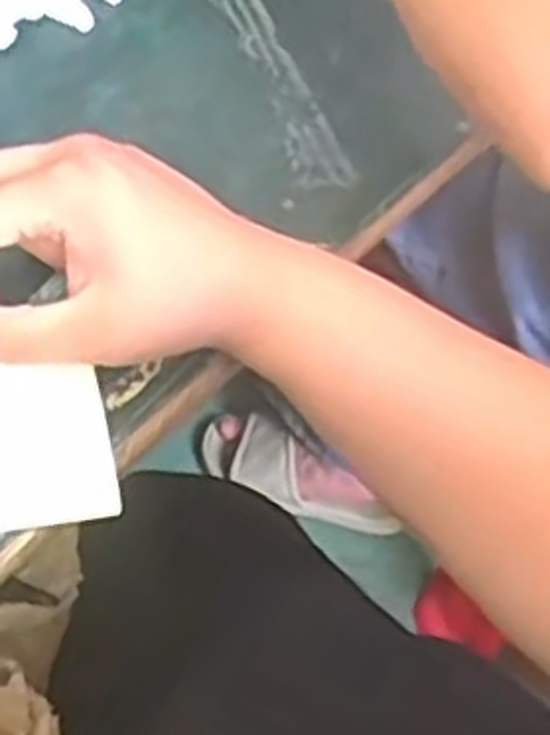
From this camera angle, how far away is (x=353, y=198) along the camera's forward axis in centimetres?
57.1

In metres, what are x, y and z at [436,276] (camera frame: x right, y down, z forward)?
(0.133, -0.075, 0.994)

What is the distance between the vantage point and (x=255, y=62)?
0.625 metres

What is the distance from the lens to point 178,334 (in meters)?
0.468

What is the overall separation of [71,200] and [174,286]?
5.2 cm

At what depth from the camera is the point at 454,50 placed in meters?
0.521

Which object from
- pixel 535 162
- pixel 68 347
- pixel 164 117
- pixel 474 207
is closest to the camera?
pixel 68 347

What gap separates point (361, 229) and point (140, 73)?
0.482 feet

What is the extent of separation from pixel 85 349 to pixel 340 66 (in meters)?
0.242

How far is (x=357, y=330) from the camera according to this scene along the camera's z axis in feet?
1.564

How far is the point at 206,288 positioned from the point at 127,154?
6.8cm

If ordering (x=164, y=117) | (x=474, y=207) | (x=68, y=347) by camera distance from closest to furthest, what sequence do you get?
(x=68, y=347) < (x=164, y=117) < (x=474, y=207)

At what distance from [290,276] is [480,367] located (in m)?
0.084

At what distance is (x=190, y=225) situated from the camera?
47.6 centimetres

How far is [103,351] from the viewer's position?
463 millimetres

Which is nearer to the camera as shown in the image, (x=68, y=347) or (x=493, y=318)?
(x=68, y=347)

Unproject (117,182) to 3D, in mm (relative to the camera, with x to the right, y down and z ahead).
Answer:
(-62, -73, 462)

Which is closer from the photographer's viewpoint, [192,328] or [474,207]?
[192,328]

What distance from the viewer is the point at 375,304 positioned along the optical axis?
0.489 m

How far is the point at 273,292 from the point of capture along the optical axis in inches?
18.66

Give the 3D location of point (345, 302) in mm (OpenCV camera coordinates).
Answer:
(28, -26, 482)

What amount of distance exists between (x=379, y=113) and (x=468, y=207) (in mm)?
364
